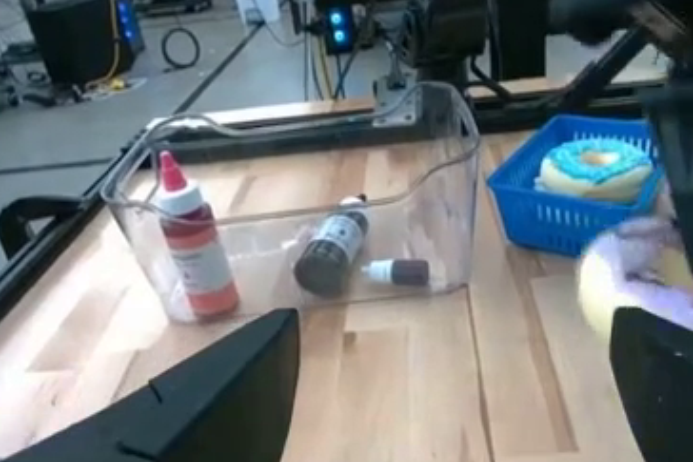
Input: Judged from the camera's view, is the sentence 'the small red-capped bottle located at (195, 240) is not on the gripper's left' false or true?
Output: false
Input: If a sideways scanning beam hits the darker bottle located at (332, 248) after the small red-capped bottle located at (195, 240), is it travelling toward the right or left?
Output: right
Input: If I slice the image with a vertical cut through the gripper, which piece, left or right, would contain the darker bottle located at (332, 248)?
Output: left
